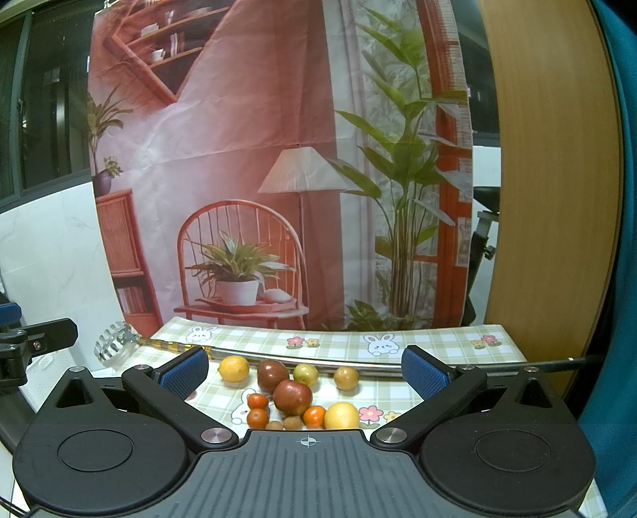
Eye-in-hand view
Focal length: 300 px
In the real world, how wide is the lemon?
2.5 in
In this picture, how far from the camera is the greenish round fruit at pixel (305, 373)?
20.9 in
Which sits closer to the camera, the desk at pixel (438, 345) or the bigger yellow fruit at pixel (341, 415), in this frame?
The bigger yellow fruit
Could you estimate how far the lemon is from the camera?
21.5 in
